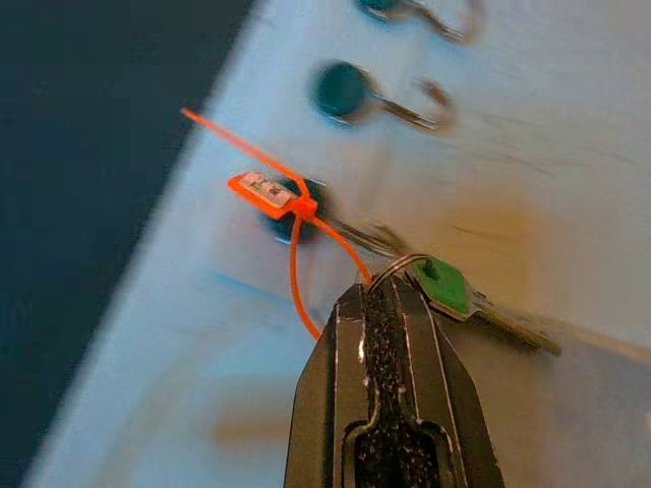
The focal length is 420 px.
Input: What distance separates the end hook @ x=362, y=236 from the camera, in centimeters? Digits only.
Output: 12.8
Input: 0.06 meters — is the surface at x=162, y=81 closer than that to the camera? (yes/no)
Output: no
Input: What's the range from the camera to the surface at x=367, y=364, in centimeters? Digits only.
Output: 7.4
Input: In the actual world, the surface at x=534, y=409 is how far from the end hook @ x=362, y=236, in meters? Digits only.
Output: 0.071
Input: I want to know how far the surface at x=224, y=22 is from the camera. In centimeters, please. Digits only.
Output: 14.0
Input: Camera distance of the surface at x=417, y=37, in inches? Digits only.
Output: 5.7
